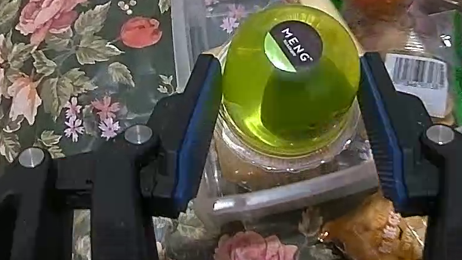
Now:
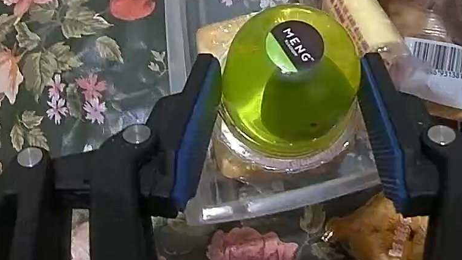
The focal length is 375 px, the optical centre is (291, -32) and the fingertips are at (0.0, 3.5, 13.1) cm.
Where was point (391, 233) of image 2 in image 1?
[380, 232]
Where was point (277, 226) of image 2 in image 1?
[278, 230]
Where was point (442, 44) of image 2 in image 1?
[422, 59]
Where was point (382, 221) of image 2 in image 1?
[373, 220]
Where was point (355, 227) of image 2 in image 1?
[349, 227]
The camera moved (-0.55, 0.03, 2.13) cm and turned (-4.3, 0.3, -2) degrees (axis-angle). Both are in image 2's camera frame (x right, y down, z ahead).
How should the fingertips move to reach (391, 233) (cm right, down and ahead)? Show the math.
In image 1: (380, 232)
Lens distortion: large, but it has little effect on this depth
Corrected for the turn = (380, 232) rotated by (4.3, -0.3, 2) degrees = (365, 194)
Shift in y = 194 − 233 = -39 px
Pixels from centre = 194 − (-32) = 226 px
Depth = (focal length × move down − pixels from centre × move ahead) / shift = (375 × 0.03 − 226 × 2.13) / (-39) = (11.25 − 481.38) / (-39) = -470.13 / (-39) = 12.1 cm
Right of the camera ≈ 4.1 cm
Down from the camera ≈ 10.9 cm
Offset = (right, down, depth) − fingertips = (4.1, 10.9, 12.1) − (0.0, 3.5, 13.1) = (4.1, 7.4, -1.0) cm
Between the fingers? no
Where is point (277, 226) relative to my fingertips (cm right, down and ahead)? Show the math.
In image 1: (278, 230)
Lens distortion: too large to triangulate
Depth by eye ≈ 14.5 cm
Right of the camera ≈ -0.7 cm
Down from the camera ≈ 12.1 cm
Offset = (right, down, depth) − fingertips = (-0.7, 12.1, 14.5) − (0.0, 3.5, 13.1) = (-0.7, 8.6, 1.4) cm
Between the fingers? no
